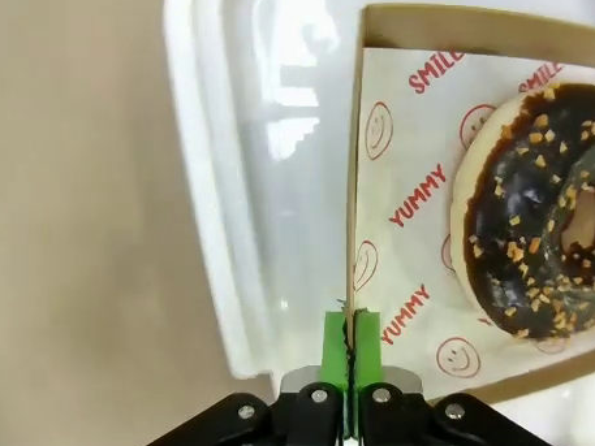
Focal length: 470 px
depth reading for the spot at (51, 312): 22 cm
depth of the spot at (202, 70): 15 cm
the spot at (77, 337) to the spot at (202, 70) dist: 15 cm
